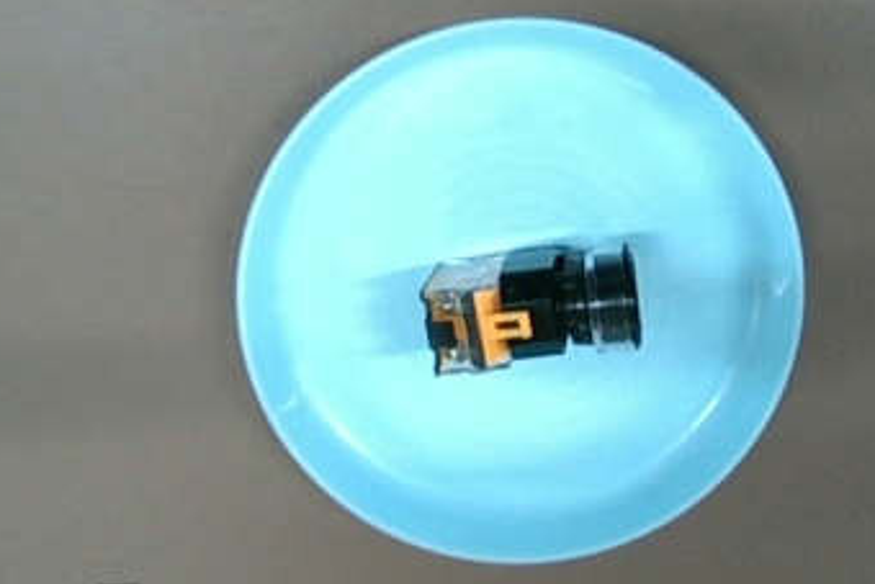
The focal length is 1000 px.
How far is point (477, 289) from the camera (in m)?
0.306
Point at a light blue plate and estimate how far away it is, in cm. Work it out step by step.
Position in the image: (521, 129)
Edge pixels: (238, 290), (801, 290)
Apparent span = 801 - 238 = 563 px
Actual span: about 18.5 cm
Distance = focal length * actual span / apparent span = 1000 * 18.5 / 563 = 32.9 cm
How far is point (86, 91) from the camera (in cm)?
32.5
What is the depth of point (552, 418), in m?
0.355
